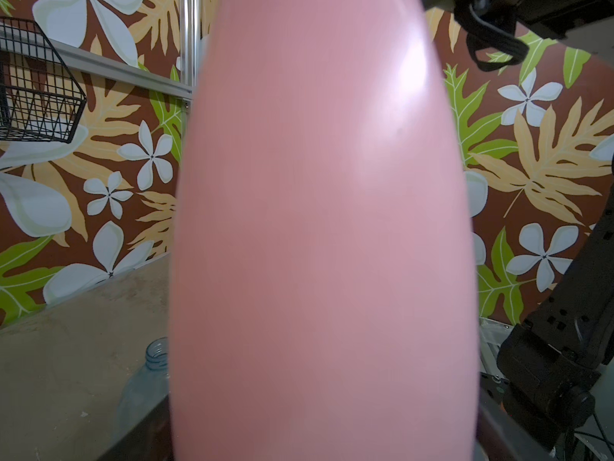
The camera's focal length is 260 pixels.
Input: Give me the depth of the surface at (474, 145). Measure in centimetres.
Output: 50.9 cm
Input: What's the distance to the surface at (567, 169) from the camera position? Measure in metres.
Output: 0.463 m
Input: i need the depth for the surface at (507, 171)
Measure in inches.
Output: 19.7 in
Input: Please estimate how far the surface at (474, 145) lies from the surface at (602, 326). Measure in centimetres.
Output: 37.2 cm
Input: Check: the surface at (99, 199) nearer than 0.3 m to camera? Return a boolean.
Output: False
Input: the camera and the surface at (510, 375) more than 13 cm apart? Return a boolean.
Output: True
